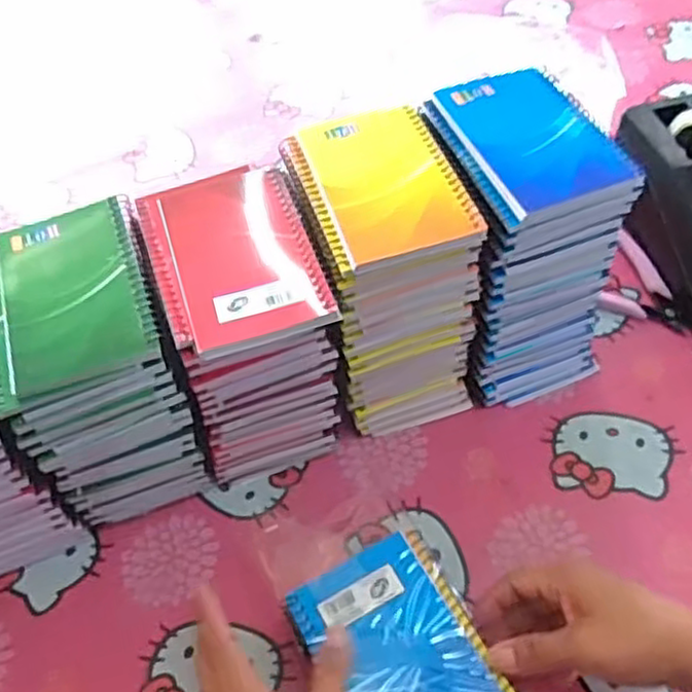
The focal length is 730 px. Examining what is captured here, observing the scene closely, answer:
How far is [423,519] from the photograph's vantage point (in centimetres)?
51.8

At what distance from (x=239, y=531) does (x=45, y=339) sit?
198mm

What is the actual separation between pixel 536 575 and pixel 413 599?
7.3cm

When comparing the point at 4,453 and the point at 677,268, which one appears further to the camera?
the point at 677,268

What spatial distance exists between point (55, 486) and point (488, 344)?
30.4 centimetres

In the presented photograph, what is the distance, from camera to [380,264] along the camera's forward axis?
424mm

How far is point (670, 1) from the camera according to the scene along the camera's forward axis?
886 millimetres

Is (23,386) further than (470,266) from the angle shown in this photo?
No

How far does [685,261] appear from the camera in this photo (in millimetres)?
587

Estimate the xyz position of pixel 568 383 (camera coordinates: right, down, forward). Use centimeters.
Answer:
(17.2, 2.9, 56.5)

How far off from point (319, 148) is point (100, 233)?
5.87 inches

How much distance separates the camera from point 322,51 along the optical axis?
33.69 inches

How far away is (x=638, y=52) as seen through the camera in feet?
2.73

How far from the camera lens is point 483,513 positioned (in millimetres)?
516

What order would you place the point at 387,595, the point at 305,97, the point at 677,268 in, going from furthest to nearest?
the point at 305,97, the point at 677,268, the point at 387,595

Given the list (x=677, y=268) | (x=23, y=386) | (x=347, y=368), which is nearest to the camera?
(x=23, y=386)

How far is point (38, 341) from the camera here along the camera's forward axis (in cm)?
40.9

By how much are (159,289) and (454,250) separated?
0.581ft

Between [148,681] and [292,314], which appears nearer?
[292,314]

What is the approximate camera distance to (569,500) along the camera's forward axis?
51.7 cm

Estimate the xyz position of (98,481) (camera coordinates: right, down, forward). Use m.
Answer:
(-0.160, 0.088, 0.468)

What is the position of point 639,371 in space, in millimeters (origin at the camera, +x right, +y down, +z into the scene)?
(230, 20, 574)

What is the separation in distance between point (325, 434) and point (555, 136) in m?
0.25
